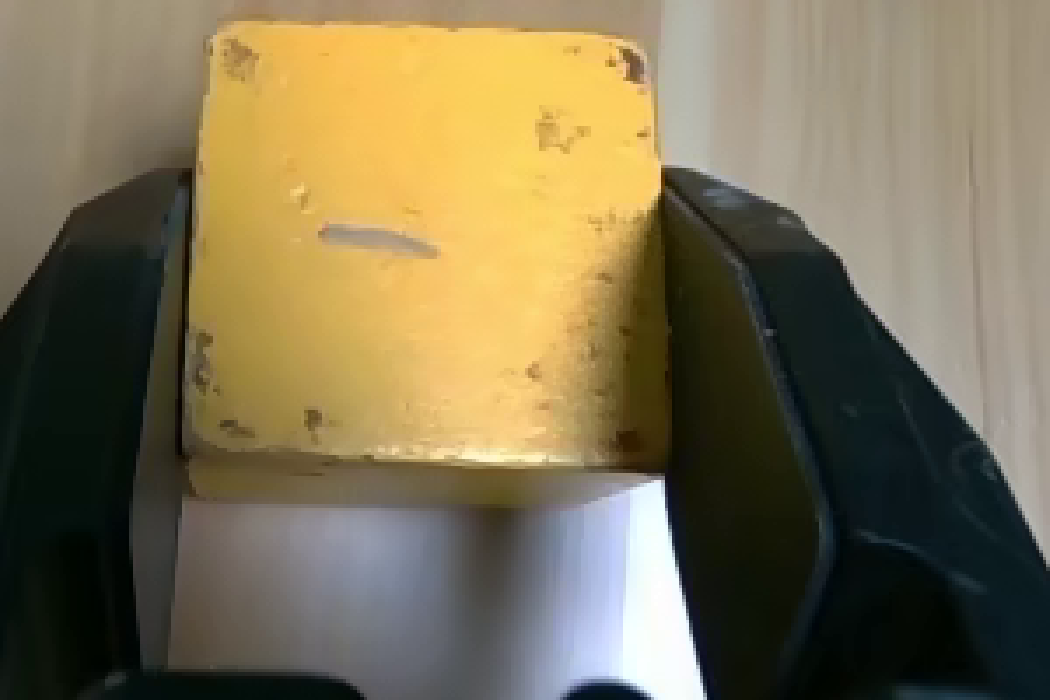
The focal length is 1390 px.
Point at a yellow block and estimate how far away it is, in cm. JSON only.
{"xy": [425, 253], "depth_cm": 11.5}
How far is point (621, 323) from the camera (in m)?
0.11
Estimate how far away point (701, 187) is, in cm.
11.9
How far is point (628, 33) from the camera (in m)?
0.17
